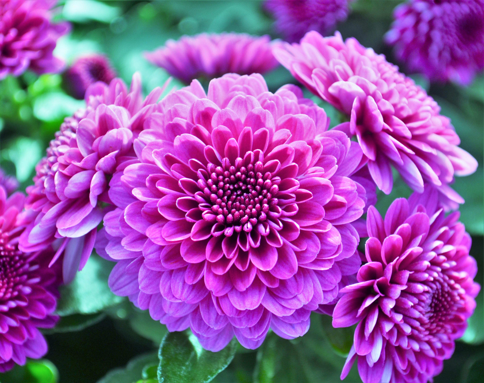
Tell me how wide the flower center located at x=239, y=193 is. roughly 0.02 metres
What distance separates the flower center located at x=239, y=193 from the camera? roughly 0.17 metres
